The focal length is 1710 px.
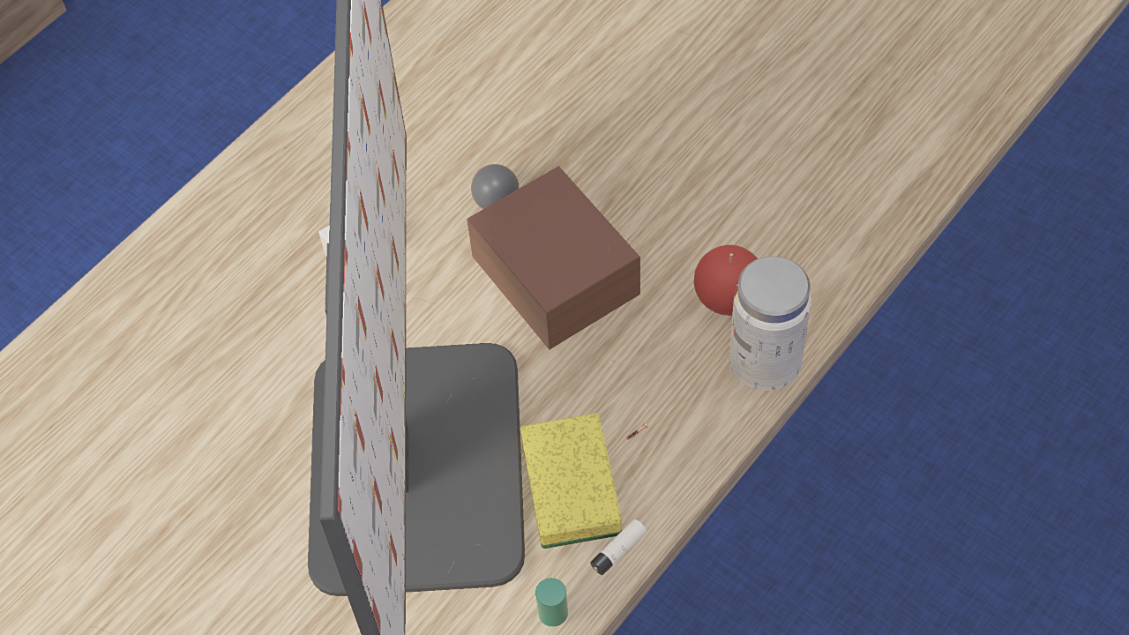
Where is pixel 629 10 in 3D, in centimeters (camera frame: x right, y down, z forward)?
(6.2, -29.6, 165.1)

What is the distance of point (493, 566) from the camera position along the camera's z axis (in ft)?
4.362

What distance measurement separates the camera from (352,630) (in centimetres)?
131.6

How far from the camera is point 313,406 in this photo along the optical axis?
1.416 metres

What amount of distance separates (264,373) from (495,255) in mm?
219

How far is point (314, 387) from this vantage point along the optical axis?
142.5 cm

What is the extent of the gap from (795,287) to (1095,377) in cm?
102.8

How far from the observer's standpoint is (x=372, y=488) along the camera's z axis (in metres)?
1.056

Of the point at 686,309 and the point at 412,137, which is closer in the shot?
the point at 686,309

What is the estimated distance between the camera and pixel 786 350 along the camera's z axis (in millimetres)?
1361

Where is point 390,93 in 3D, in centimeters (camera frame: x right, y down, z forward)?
(-13.4, -17.2, 131.5)

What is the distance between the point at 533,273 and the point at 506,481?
0.575ft

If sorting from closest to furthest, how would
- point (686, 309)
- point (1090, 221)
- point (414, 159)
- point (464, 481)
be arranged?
point (464, 481) → point (686, 309) → point (414, 159) → point (1090, 221)

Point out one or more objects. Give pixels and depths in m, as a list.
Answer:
- ball (493, 184): 1.493 m
- battery (617, 547): 1.330 m

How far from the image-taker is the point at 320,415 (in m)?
1.408

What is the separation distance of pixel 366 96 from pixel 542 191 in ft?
1.095

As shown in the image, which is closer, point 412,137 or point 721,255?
point 721,255

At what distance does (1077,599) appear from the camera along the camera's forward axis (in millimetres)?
2053
